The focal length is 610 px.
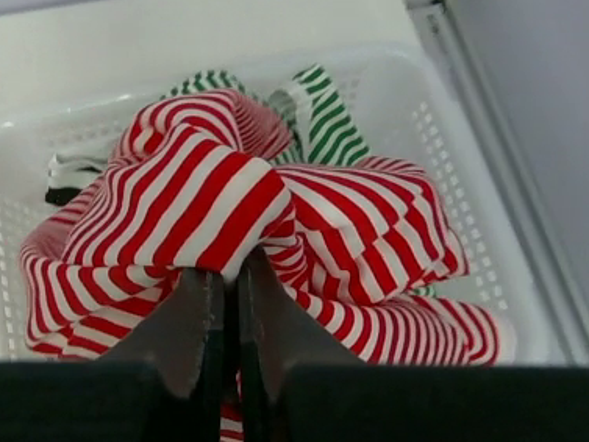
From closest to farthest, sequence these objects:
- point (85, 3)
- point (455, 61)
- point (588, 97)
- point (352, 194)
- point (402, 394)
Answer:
point (402, 394) < point (352, 194) < point (588, 97) < point (85, 3) < point (455, 61)

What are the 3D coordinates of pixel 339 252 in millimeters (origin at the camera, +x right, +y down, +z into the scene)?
(11, 7, 150)

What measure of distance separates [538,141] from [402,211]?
497mm

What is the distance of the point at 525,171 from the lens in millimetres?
608

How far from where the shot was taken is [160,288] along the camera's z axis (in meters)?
0.129

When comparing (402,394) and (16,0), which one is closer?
(402,394)

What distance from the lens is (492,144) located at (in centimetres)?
61.4

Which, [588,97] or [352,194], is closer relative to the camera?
[352,194]

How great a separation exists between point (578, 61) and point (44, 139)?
1.440 ft

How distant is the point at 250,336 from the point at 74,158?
1.336ft

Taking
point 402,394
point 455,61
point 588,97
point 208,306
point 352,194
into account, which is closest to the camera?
point 402,394

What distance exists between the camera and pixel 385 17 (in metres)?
0.618

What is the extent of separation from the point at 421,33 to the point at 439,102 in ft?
0.671

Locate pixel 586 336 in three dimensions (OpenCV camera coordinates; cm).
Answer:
(25.3, 9.9, 56.2)

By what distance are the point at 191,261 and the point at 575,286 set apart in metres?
0.531

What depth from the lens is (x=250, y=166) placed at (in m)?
0.130

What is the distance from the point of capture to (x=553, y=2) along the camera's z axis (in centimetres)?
53.8

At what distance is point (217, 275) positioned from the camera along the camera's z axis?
0.119 metres

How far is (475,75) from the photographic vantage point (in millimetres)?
641

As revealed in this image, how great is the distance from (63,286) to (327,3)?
0.537 metres

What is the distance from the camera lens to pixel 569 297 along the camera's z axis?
573 millimetres

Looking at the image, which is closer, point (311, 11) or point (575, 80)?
point (575, 80)

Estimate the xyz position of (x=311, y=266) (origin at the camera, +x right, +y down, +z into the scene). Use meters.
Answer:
(0.004, 0.011, 0.151)
